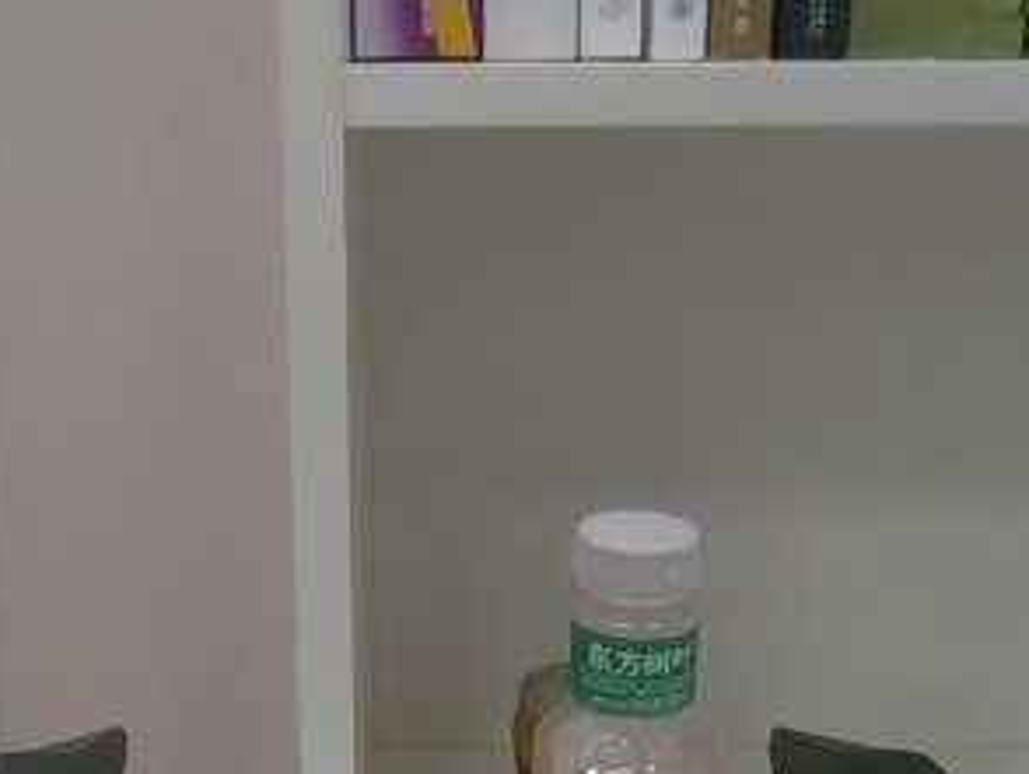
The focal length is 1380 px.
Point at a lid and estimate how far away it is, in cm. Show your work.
Pixel: (635, 558)
Edge pixels: (575, 558), (698, 558)
Span in the image = 698 - 575 = 123 px
True span ≈ 3.8 cm
Distance from the camera = focal length * true span / span in the image = 1380 * 3.8 / 123 = 42.6 cm
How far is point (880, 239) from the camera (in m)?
0.648
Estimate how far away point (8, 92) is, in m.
0.644
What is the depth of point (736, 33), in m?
0.443
